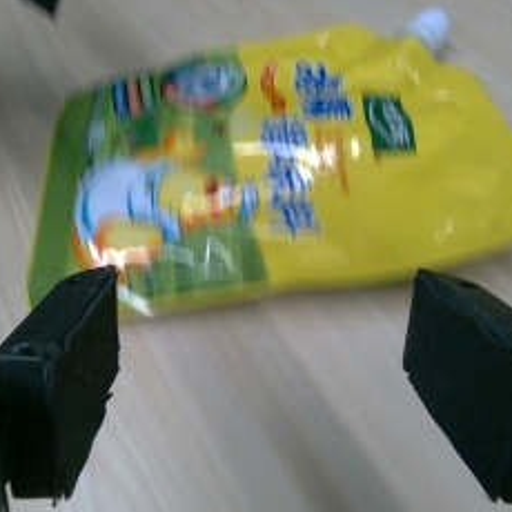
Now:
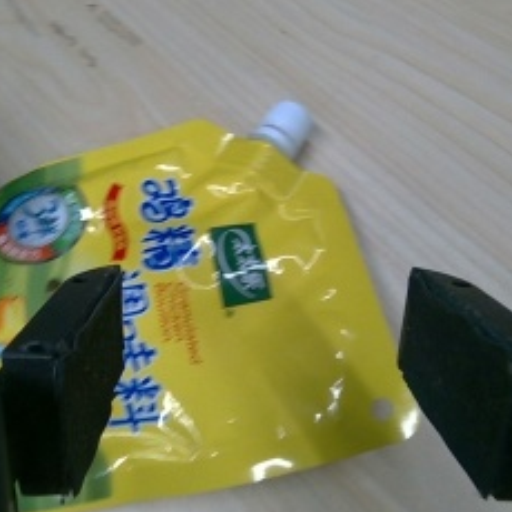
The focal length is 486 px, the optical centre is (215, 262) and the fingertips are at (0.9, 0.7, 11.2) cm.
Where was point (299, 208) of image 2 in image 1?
[441, 90]
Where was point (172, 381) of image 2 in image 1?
[325, 205]
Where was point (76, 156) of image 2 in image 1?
[234, 44]
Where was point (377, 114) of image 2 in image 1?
[507, 36]
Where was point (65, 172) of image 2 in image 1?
[224, 54]
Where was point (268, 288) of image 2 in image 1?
[414, 143]
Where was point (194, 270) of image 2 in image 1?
[348, 124]
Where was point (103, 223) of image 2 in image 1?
[261, 89]
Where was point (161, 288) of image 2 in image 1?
[318, 135]
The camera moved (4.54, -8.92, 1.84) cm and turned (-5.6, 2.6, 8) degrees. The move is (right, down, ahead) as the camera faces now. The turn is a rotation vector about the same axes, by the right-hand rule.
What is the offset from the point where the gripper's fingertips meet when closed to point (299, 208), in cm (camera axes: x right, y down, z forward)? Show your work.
Match in image 1: (441, 90)
Lens distortion: small
Corrected for the turn = (441, 90) rotated by (5.6, -2.6, -8) degrees = (394, 9)
Shift in y = 9 − 208 = -199 px
Pixels from centre = 9 − 262 = -253 px
Depth = (focal length × move down − pixels from centre × move ahead) ÷ shift = (486 × (-8.92) − (-253) × 1.84) ÷ (-199) = (-4335.12 − (-465.52)) ÷ (-199) = -3869.6 ÷ (-199) = 19.4 cm
Right of the camera = (x − centre x) × depth ÷ focal length = (299 − 215) × 19.4 ÷ 486 = 3.4 cm
Down from the camera = (y − centre y) × depth ÷ focal length = (208 − 262) × 19.4 ÷ 486 = -2.2 cm
Offset = (right, down, depth) − fingertips = (3.4, -2.2, 19.4) − (0.9, 0.7, 11.2) = (2.5, -2.9, 8.2) cm
Would closing now pinch that exact spot? no
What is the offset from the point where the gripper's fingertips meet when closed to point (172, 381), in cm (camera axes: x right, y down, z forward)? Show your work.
Match in image 1: (325, 205)
Lens distortion: small
Corrected for the turn = (325, 205) rotated by (5.6, -2.6, -8) degrees = (291, 144)
Shift in y = 144 − 381 = -237 px
Pixels from centre = 144 − 262 = -118 px
Depth = (focal length × move down − pixels from centre × move ahead) ÷ shift = (486 × (-8.92) − (-118) × 1.84) ÷ (-237) = (-4335.12 − (-217.12)) ÷ (-237) = -4118 ÷ (-237) = 17.4 cm
Right of the camera = (x − centre x) × depth ÷ focal length = (172 − 215) × 17.4 ÷ 486 = -1.5 cm
Down from the camera = (y − centre y) × depth ÷ focal length = (381 − 262) × 17.4 ÷ 486 = 4.3 cm
Offset = (right, down, depth) − fingertips = (-1.5, 4.3, 17.4) − (0.9, 0.7, 11.2) = (-2.4, 3.6, 6.2) cm
Would closing now pinch that exact spot? no
